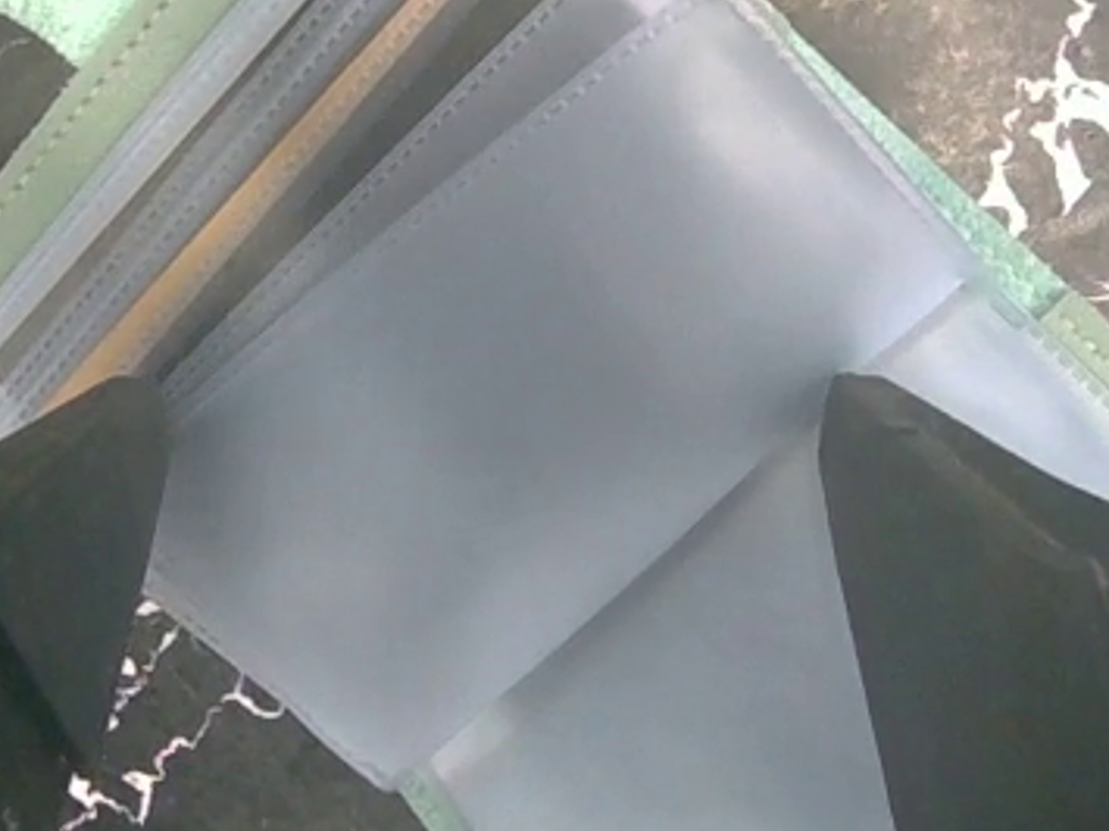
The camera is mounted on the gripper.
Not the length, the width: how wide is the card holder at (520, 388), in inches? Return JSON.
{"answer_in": 1.8}
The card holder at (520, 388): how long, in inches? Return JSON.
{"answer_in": 3.6}
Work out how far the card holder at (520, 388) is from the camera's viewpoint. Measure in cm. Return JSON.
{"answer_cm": 14.4}
